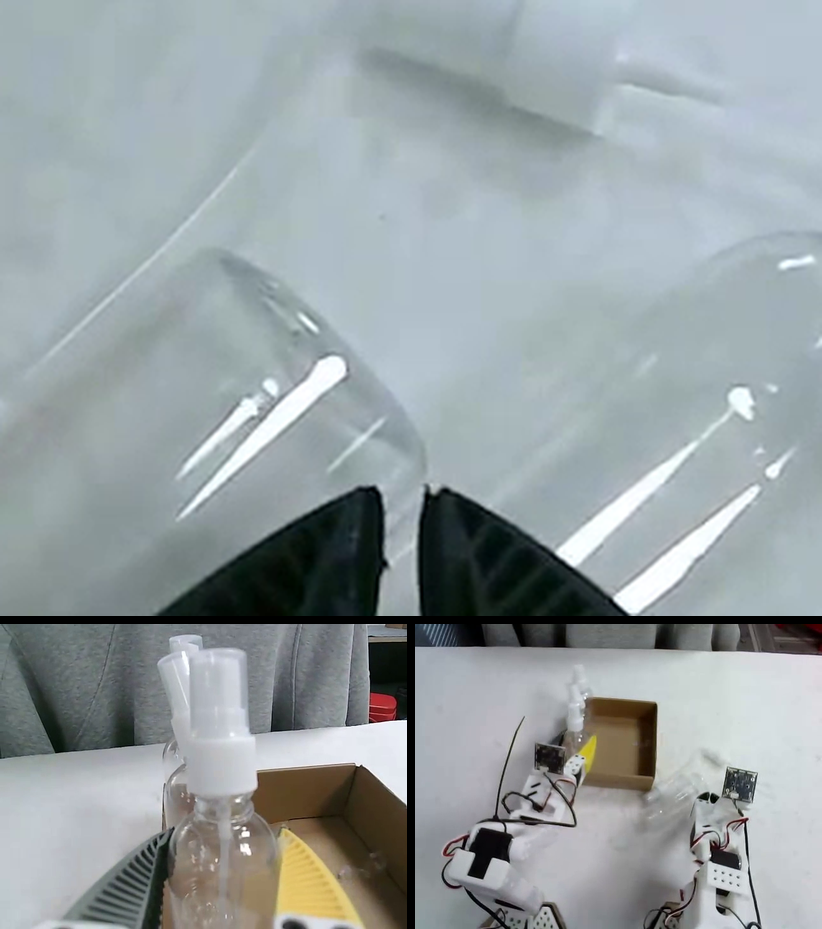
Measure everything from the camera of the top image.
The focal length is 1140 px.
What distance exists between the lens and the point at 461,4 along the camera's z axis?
231mm

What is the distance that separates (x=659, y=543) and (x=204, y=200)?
0.108 meters

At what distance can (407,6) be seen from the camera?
237mm

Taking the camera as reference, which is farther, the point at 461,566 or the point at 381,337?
the point at 381,337

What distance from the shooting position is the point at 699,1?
24.1 cm

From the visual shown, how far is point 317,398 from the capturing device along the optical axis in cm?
20.2

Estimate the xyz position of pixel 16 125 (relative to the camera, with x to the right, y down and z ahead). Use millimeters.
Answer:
(-78, -36, 235)

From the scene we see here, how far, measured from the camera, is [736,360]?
0.674ft

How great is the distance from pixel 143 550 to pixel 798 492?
0.113 metres

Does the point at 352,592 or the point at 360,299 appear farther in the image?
the point at 360,299

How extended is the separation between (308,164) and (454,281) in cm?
3.8

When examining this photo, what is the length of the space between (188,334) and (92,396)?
0.020 meters

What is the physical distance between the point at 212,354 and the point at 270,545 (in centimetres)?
8.4

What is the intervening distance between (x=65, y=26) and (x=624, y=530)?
15.2 cm

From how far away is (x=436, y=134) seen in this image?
23.0 centimetres

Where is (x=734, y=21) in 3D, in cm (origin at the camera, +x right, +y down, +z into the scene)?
(6.6, -5.8, 23.9)

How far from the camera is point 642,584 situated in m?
0.190

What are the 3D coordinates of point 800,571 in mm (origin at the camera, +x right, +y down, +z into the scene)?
(67, 45, 192)

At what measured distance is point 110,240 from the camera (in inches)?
8.80

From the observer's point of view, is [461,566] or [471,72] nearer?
[461,566]

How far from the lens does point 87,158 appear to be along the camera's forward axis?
231 mm
